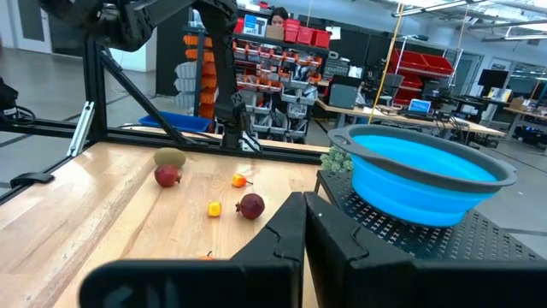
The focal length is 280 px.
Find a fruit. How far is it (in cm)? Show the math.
Pixel: (251, 205)
Opposite edges: (243, 215), (261, 197)
Apparent size = √((261 - 243)² + (215 - 197)²) = 25 px
True size ≈ 4.8 cm
Distance from the camera = focal length · true size / apparent size = 280 · 4.8 / 25 = 53.8 cm
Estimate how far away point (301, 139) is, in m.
2.604
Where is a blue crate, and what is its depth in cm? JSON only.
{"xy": [194, 123], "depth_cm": 256.2}
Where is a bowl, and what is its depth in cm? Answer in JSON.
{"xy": [424, 178], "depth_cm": 27.2}
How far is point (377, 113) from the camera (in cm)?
250.1
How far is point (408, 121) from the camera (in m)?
2.485
